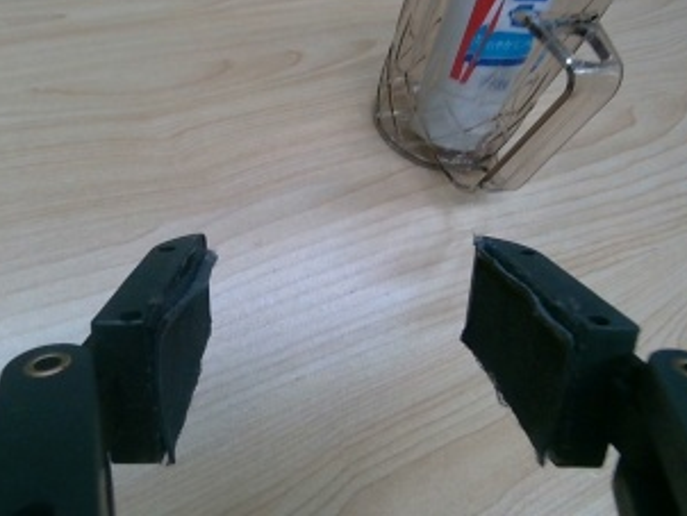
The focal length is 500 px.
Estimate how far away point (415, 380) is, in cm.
18.4
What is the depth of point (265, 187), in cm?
22.3
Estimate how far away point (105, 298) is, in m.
0.182
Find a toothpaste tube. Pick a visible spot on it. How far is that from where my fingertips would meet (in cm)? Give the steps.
Where the fingertips would meet: at (335, 276), depth ≈ 11.4 cm
Toothpaste tube: at (483, 44), depth ≈ 18.8 cm
Forward = object depth − fingertip depth = 18.8 − 11.4 = 7.4 cm
Right of the fingertips ≈ 6.3 cm
Down from the fingertips ≈ -8.4 cm
Distance = √(forward² + right² + down²) = √(7.4² + 6.3² + (-8.4)²) = 12.8 cm
